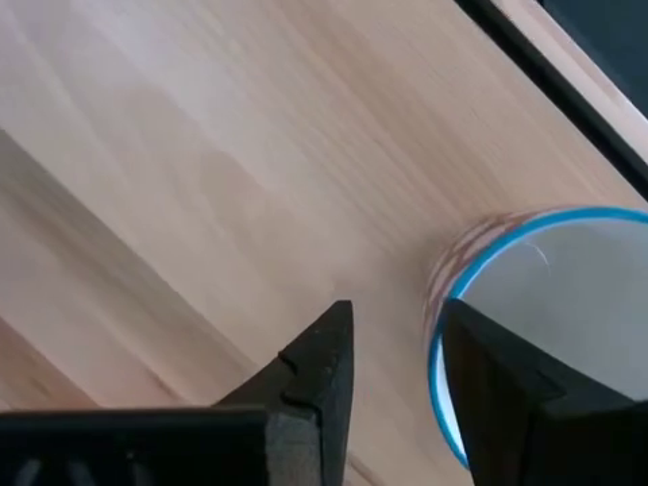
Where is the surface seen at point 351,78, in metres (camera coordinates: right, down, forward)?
(0.013, -0.078, 0.207)

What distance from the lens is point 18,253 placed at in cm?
28.9

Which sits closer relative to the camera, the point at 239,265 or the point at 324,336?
the point at 324,336

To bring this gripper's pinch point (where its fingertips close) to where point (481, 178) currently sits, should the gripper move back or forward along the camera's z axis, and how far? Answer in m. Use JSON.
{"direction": "forward", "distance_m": 0.098}

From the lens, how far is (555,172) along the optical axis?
7.90 inches

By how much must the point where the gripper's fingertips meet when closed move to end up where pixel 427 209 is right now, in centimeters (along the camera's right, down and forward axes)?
(3.1, -3.5, 10.3)

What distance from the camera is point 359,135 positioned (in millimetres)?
210

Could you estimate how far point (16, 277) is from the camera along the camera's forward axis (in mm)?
291

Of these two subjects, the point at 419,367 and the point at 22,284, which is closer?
the point at 419,367

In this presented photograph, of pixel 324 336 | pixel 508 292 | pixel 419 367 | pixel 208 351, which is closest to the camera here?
pixel 324 336

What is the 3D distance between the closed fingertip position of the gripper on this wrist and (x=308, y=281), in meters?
0.12

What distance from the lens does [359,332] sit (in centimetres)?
22.2

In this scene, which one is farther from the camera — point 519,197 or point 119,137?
point 119,137

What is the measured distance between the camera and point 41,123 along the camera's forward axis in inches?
9.04

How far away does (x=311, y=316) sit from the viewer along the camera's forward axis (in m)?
0.23

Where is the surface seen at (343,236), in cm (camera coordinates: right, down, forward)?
(1.0, -0.3, 21.7)

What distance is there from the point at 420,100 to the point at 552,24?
9.6cm

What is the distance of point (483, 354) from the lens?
7.4 centimetres

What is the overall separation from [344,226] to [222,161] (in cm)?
6.8

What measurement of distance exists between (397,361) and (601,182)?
0.433 feet

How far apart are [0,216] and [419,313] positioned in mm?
263

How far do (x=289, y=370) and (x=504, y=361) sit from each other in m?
0.04

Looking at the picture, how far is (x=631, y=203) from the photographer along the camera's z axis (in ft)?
0.65

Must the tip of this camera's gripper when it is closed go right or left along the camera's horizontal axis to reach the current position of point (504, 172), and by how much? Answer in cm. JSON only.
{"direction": "right", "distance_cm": 6.7}

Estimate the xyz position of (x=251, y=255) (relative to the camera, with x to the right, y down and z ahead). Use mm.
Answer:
(-36, 7, 225)

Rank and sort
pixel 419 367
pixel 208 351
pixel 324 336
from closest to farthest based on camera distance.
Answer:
pixel 324 336 < pixel 419 367 < pixel 208 351

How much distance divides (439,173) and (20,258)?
26.2 centimetres
